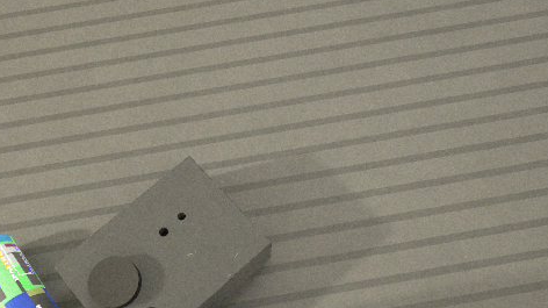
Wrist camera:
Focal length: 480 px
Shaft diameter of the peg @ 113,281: 2.8 centimeters
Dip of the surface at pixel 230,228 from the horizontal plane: 0 deg
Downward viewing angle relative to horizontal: 66 deg
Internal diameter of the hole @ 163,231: 0.5 centimeters
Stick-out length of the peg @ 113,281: 0.7 centimeters
